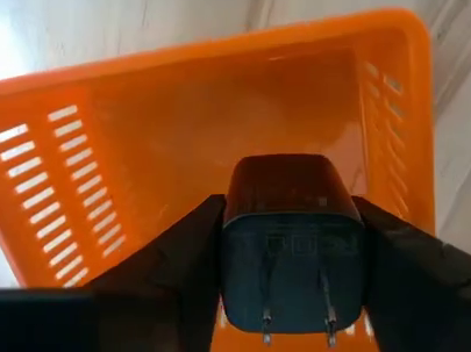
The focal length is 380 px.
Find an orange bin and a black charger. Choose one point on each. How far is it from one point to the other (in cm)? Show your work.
Orange bin: at (51, 155), depth ≈ 15.7 cm
Black charger: at (288, 253), depth ≈ 8.0 cm
Difference in the image plane ≈ 9.4 cm
Depth difference = 15.7 - 8.0 = 7.7 cm
Total distance = √(difference in the image plane² + depth difference²) = √(9.4² + 7.7²) = 12.2 cm
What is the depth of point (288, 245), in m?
0.08
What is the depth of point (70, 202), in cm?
16.6
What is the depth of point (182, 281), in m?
0.06
